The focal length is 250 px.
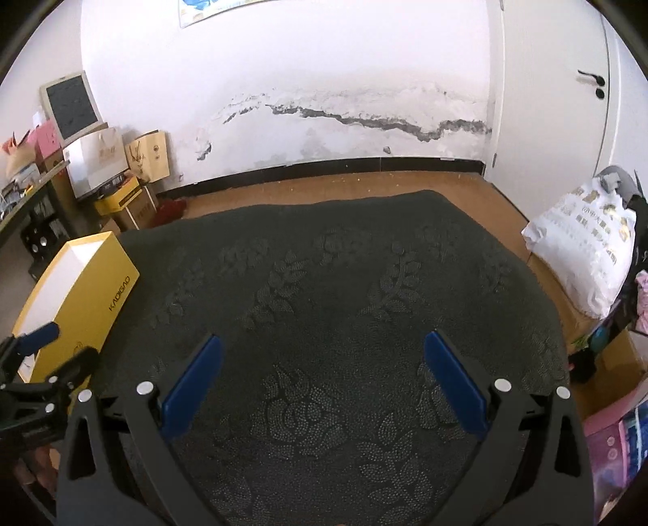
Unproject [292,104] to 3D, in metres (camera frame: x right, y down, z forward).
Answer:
(-0.197, -0.961, 1.253)

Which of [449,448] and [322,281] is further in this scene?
[322,281]

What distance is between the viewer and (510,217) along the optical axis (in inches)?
44.91

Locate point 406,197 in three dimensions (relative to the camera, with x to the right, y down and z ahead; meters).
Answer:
(0.165, -0.139, 0.477)

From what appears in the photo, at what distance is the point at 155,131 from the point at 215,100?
18.65 inches

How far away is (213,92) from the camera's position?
1.129 metres

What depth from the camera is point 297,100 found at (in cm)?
123.7

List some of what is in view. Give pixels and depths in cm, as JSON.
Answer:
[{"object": "cracked white wall", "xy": [324, 113], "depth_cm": 130.5}]

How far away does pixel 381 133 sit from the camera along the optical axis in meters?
1.395

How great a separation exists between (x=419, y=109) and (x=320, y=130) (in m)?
0.656

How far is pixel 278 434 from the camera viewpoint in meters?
0.197

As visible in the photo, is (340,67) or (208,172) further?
(208,172)

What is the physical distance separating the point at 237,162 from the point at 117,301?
4.627 feet

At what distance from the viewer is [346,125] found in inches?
53.62

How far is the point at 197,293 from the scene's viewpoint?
13.26 inches

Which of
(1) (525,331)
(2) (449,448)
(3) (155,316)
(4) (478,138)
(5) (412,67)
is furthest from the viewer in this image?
(4) (478,138)

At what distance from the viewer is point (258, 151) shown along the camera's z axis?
4.765 ft

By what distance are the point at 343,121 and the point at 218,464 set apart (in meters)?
1.611
